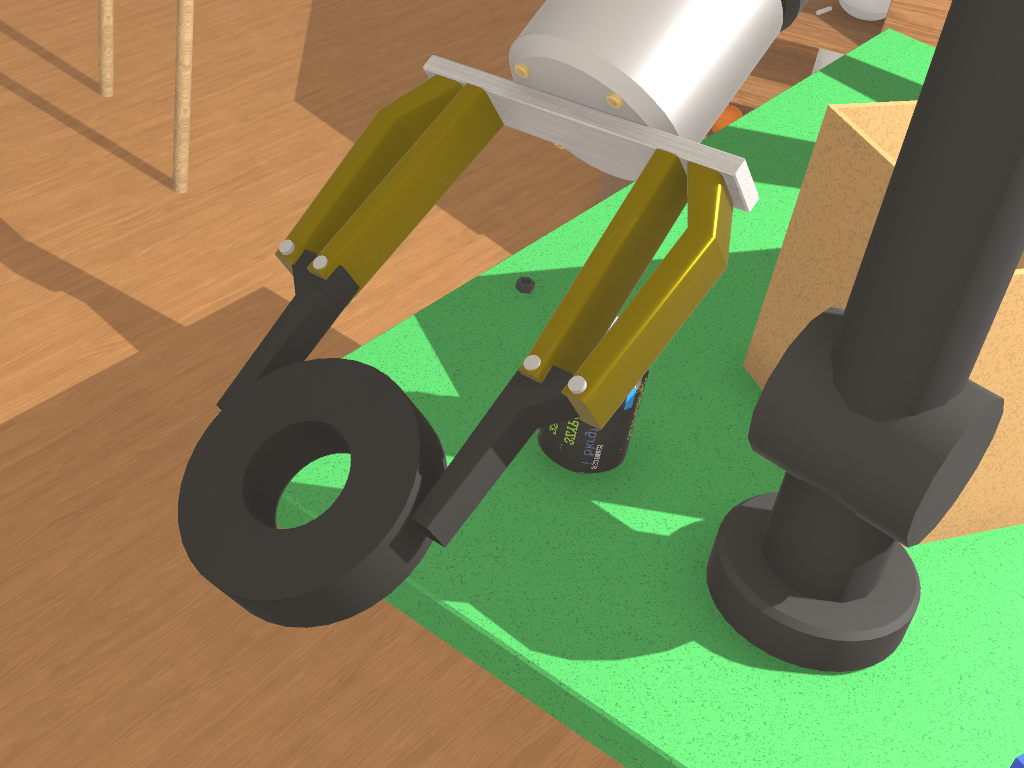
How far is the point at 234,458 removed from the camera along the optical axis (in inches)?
15.76

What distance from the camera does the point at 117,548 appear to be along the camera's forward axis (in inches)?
78.97

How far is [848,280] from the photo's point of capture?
0.98 meters

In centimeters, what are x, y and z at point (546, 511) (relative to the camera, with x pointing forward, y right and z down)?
(94.9, 2.2, 8.2)

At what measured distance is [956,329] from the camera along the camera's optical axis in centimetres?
74.9

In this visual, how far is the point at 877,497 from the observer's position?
2.619 ft

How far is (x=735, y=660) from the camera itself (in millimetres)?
873

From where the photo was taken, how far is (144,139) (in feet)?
9.37

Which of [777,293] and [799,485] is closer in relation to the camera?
[799,485]

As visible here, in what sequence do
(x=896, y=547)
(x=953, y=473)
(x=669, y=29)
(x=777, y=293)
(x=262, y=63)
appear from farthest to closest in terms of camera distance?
(x=262, y=63), (x=777, y=293), (x=896, y=547), (x=953, y=473), (x=669, y=29)

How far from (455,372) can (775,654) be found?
31.2 centimetres

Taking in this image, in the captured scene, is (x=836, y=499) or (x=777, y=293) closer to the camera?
(x=836, y=499)

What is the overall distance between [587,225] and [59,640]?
1.00 meters

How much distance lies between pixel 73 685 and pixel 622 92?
5.208 ft

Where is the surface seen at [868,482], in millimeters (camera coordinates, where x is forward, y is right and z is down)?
(797, 192, 53)

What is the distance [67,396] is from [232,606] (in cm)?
49.3

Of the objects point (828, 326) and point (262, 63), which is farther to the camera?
point (262, 63)

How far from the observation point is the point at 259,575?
378mm

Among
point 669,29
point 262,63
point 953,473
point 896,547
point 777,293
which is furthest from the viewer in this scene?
point 262,63

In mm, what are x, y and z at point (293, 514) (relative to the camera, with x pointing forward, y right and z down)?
(923, -137, 82)

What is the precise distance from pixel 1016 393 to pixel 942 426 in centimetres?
16.2

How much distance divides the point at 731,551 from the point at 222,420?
0.54m

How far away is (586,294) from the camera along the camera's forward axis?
15.21 inches
